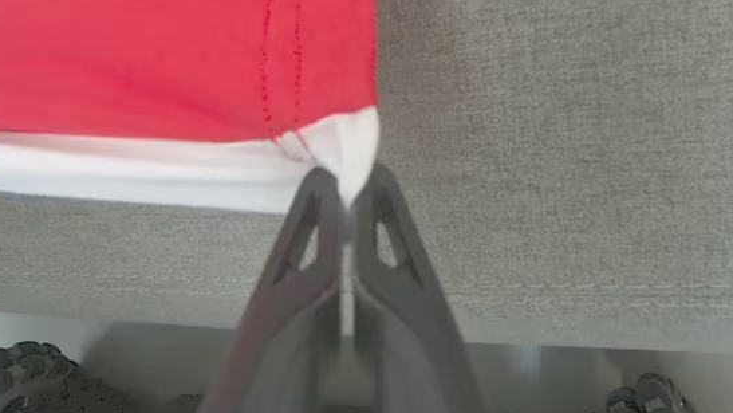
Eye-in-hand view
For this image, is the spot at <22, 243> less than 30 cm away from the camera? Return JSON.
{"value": true}
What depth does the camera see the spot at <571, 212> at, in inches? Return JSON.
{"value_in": 6.6}
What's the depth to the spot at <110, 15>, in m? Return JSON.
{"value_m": 0.174}
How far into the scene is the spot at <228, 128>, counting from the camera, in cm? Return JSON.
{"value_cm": 16.7}
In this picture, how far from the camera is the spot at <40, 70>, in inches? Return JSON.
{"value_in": 7.1}
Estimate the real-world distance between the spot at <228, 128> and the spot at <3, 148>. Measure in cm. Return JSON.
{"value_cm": 6.8}
